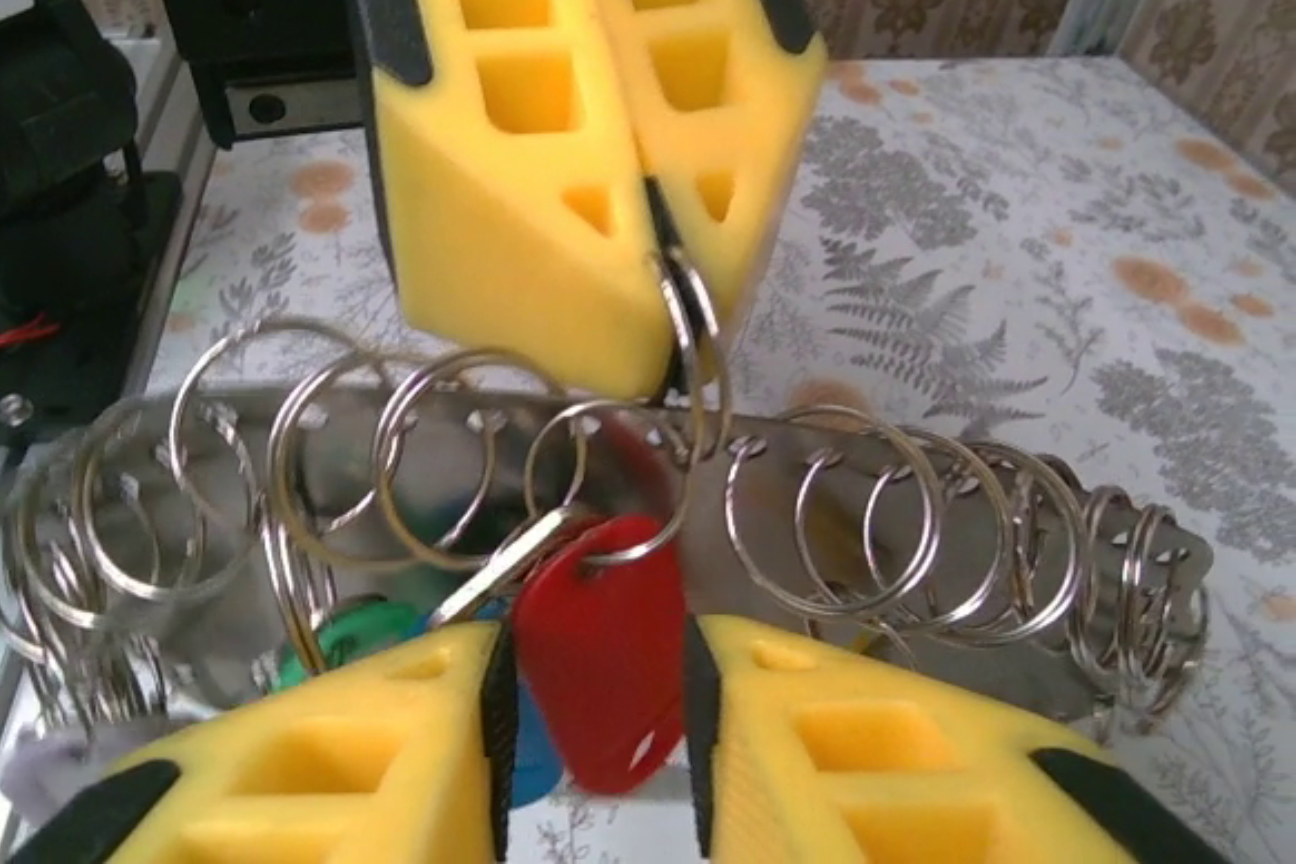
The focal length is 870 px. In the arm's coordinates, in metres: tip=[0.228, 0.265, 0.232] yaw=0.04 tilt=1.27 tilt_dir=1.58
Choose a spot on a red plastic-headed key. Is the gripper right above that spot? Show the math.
Red plastic-headed key: at (593, 711)
Spot straight below the gripper: (587, 734)
Error right in the picture ≈ 0.001 m
Error up in the picture ≈ 0.003 m
Picture right, in the arm's axes = (cos(yaw), sin(yaw)) = (cos(0.04), sin(0.04)) = (0.999, 0.040)
Picture up, in the arm's axes = (-sin(yaw), cos(yaw)) = (-0.040, 0.999)
Move = error right · picture right + error up · picture up = 0.001 · (0.999, 0.040) + 0.003 · (-0.040, 0.999) = (0.001, 0.003) m
New position = tip + move = (0.228, 0.265) + (0.001, 0.003) = (0.229, 0.268) m
Distance to move = √(0.001² + 0.003²) = 0.003 m
Lined up (within 0.02 m)? 0.003 < 0.02, so yes
